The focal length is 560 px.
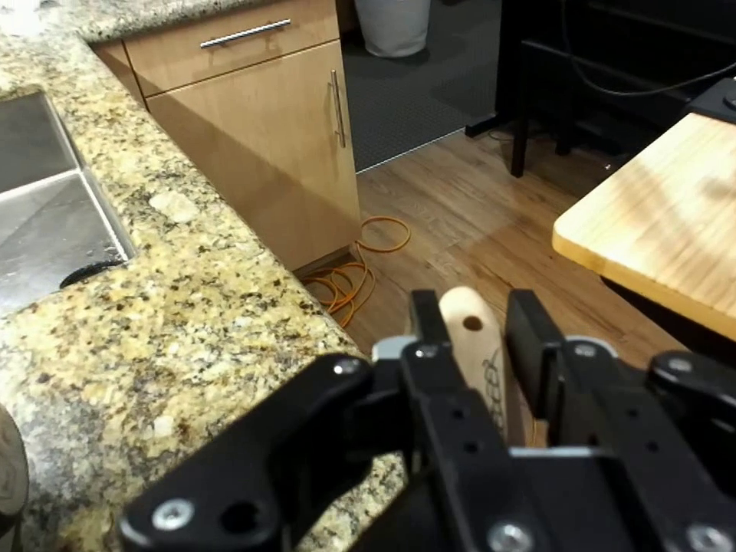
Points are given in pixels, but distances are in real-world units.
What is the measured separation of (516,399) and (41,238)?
2.683 ft

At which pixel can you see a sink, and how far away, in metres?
(20, 229), 0.818 metres

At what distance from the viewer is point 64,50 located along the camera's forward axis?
3.024 feet

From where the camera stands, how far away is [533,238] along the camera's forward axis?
179.8 centimetres

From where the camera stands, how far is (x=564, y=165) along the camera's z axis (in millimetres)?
2094

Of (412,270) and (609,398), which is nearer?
(609,398)

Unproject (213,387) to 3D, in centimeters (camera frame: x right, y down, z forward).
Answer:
(-10.2, 7.4, 37.2)

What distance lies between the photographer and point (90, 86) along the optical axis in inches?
31.08

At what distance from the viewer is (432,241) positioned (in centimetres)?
183.5

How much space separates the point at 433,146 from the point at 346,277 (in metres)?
0.842

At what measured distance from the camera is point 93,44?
1026 mm

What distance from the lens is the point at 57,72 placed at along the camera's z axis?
844mm

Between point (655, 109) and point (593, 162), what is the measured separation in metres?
0.468

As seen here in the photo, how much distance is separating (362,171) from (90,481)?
193.2 cm

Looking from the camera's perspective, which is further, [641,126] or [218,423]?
[641,126]

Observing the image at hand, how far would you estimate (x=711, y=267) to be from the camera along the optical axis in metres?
0.367

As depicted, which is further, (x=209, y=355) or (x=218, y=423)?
(x=209, y=355)

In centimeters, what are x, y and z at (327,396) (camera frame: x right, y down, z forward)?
(-0.8, 2.4, 11.1)
